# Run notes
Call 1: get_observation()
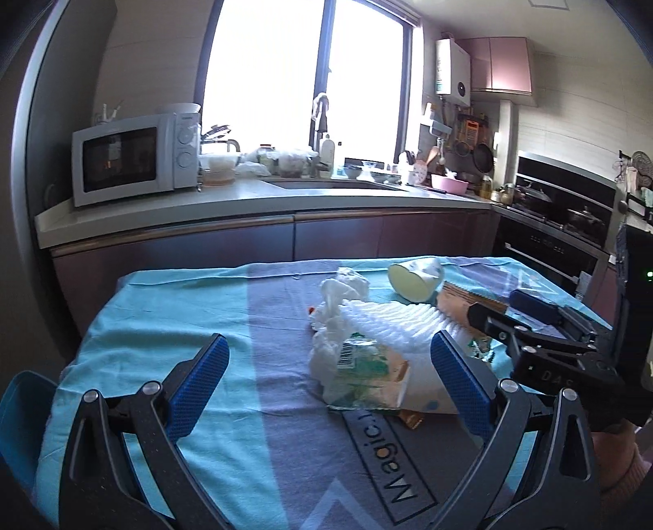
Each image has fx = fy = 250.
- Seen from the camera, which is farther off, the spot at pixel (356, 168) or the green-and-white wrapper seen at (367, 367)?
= spot at pixel (356, 168)
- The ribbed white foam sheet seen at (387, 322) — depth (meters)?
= 0.200
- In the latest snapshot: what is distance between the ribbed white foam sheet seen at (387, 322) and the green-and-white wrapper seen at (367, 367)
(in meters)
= 0.040
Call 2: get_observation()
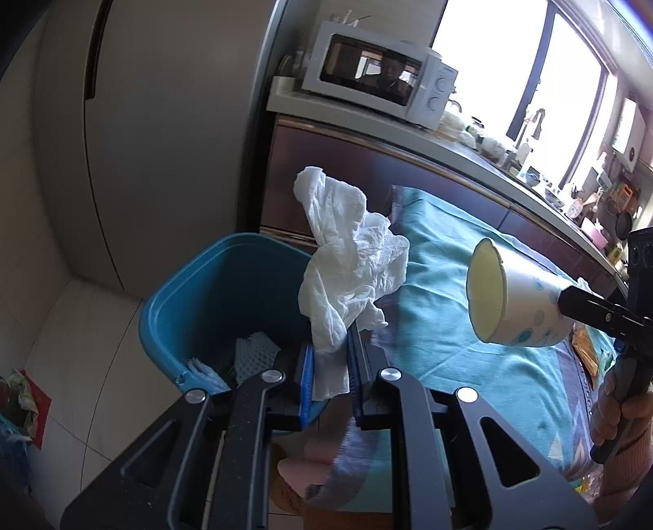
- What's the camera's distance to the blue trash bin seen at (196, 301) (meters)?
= 0.262
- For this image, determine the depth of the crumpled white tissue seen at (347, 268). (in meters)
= 0.121
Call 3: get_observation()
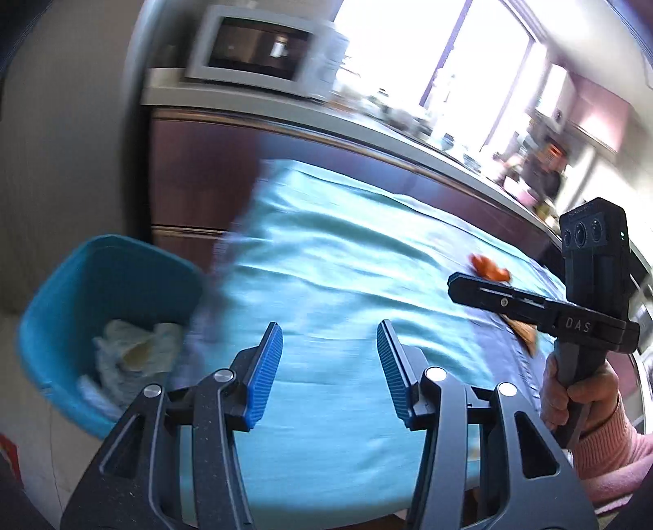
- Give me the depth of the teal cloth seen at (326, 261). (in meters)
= 0.228
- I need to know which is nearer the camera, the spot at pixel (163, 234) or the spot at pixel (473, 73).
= spot at pixel (163, 234)
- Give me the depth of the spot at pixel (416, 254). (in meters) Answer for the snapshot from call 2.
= 0.278
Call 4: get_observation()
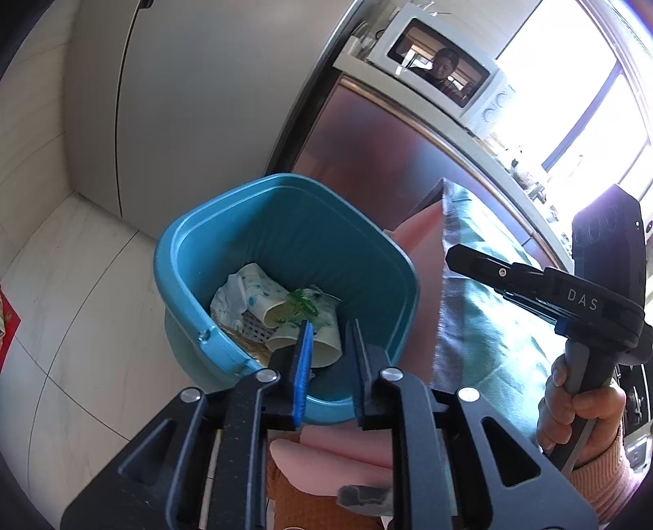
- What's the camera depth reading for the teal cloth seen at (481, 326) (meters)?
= 0.162
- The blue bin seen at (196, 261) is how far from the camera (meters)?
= 0.199
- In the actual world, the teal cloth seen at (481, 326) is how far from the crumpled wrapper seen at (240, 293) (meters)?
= 0.245
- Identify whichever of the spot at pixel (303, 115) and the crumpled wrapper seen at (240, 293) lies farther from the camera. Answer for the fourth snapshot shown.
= spot at pixel (303, 115)
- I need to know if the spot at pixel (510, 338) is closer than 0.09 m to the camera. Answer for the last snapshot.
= Nope.
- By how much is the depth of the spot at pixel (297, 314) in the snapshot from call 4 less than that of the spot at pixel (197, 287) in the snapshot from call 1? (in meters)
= 0.058
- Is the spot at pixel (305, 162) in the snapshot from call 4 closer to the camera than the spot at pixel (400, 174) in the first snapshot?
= Yep.
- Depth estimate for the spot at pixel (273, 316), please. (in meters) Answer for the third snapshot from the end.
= 0.348
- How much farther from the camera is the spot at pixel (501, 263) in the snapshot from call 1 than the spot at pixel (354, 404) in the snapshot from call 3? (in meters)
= 0.419
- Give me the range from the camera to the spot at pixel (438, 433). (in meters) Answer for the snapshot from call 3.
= 0.050
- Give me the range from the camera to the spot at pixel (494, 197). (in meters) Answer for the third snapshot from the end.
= 0.614
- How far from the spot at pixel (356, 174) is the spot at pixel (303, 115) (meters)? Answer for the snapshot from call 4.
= 0.199
